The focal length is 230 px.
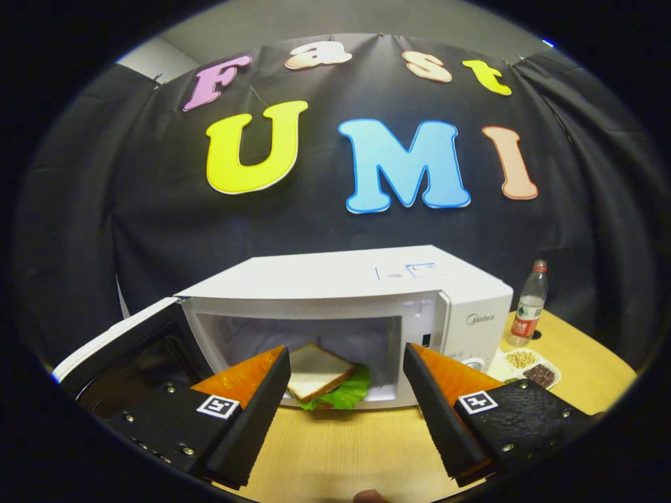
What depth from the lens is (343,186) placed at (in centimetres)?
54.0

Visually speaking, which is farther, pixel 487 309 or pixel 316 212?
pixel 316 212

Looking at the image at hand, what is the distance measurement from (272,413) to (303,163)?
1.901 ft

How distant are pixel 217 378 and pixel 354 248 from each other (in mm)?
483

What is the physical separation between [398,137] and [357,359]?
607mm

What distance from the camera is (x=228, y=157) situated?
53.8 cm

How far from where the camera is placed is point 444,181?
52.6 cm

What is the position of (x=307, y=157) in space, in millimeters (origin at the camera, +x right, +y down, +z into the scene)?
(-74, -280, 536)

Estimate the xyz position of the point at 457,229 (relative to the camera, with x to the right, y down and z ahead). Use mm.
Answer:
(326, -69, 533)

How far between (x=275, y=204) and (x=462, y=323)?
0.51 meters

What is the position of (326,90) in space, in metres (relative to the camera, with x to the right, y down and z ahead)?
(-0.032, -0.562, 0.519)

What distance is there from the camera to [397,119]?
51.9cm

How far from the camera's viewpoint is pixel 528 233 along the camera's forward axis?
20.10 inches

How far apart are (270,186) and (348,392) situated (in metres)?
0.54

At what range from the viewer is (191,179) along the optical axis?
551mm

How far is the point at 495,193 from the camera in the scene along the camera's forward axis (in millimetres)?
516

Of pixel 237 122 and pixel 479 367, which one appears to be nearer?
pixel 479 367

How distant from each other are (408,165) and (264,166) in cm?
38.0

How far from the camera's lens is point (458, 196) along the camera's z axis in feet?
1.73

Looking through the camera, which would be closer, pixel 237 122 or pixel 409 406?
pixel 409 406

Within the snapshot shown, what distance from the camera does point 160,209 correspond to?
22.28 inches
